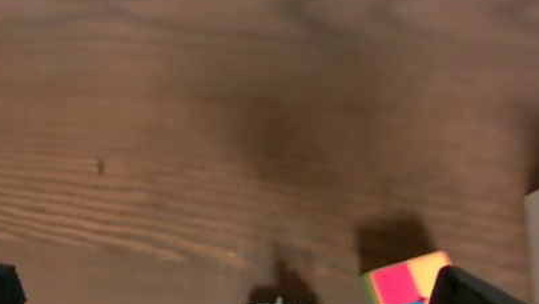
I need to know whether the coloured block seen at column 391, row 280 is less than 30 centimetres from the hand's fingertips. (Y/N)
Y

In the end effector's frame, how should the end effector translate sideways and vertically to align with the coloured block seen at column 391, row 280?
right by 11.3 centimetres; down by 13.5 centimetres

